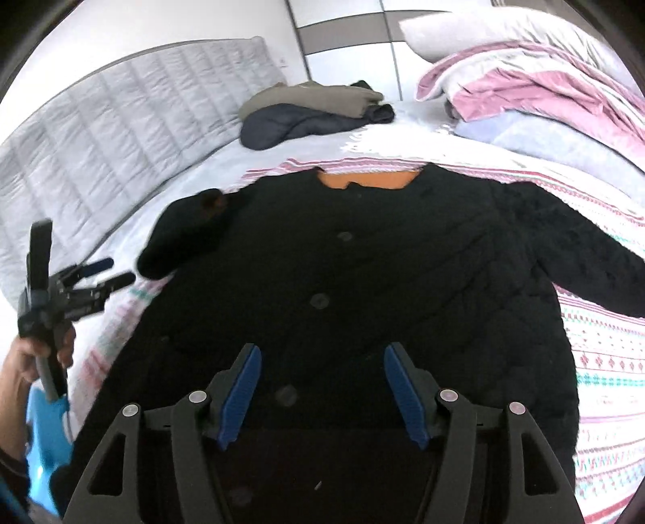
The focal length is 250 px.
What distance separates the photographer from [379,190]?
36.5 centimetres

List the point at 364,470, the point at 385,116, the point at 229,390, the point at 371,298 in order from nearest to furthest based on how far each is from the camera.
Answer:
the point at 229,390 < the point at 364,470 < the point at 371,298 < the point at 385,116

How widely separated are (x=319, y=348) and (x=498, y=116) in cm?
65.6

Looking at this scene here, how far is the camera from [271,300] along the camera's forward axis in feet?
0.857

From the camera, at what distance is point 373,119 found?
730 mm

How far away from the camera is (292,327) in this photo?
233mm

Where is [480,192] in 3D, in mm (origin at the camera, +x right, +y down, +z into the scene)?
(249, -129, 312)

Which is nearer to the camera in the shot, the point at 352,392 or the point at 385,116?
the point at 352,392

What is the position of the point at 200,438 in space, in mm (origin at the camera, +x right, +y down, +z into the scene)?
(-34, 46, 52)

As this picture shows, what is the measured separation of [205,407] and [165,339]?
0.792 feet

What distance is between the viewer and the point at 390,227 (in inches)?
11.94

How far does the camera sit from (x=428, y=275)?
241 millimetres

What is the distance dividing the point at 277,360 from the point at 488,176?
50.3cm

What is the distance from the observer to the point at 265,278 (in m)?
0.287

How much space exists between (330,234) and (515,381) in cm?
26.7

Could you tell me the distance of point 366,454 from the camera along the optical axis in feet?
0.455

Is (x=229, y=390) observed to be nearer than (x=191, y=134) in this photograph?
Yes

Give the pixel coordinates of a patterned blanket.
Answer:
(605,363)

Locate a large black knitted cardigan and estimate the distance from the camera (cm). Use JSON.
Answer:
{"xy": [343, 282], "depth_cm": 25.8}
